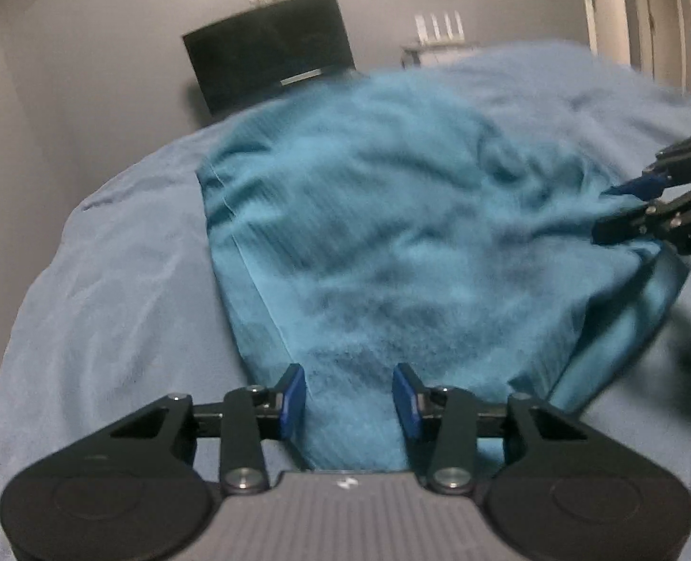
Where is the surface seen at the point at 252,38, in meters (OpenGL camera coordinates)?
(-0.472, 1.239, -1.473)

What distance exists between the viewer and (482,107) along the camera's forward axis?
0.636m

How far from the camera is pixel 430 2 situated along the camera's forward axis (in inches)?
64.14

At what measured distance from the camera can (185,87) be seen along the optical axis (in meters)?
1.682

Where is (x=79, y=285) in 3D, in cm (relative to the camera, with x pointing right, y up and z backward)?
(-45.3, -0.5, -48.5)

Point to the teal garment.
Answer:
(386,239)

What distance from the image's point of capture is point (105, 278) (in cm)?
46.5

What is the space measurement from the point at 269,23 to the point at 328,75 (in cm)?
44.5

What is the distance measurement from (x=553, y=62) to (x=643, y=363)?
1020 mm

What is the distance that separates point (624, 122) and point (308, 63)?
5.230 feet

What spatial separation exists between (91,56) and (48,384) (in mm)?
2150

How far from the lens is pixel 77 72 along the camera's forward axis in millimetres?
1398

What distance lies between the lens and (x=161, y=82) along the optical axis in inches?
64.06

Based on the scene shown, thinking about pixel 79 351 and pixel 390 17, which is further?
pixel 390 17

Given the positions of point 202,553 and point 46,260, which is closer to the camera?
point 202,553

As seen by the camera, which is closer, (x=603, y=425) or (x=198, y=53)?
(x=603, y=425)

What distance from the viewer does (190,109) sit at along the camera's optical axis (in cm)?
176.4

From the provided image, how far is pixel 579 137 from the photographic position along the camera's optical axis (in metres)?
0.463
